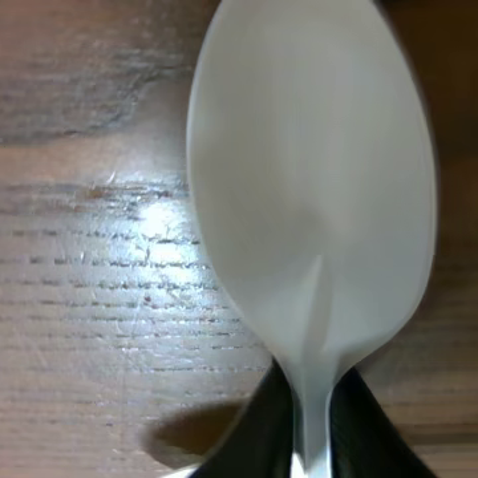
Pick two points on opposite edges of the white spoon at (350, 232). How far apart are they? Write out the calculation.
Physical size ≈ 4.1 cm
Edge pixels: (203, 243), (435, 227)
Apparent size = √((435 − 203)² + (243 − 227)²) = 233 px
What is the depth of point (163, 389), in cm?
9.9
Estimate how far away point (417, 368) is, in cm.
9.4
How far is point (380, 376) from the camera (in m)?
0.096
